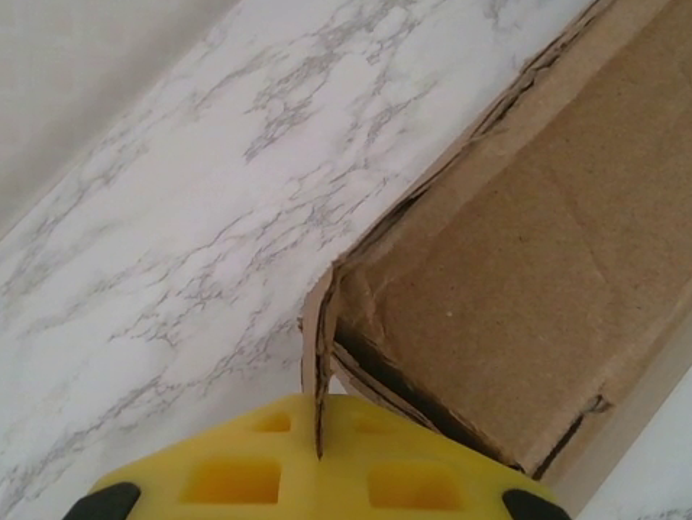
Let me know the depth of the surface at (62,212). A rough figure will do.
About 447 millimeters
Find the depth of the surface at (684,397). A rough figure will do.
About 232 millimeters
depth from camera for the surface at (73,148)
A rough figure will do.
About 500 millimeters
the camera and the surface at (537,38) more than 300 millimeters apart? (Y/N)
Y
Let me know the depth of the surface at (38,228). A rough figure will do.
About 446 millimeters
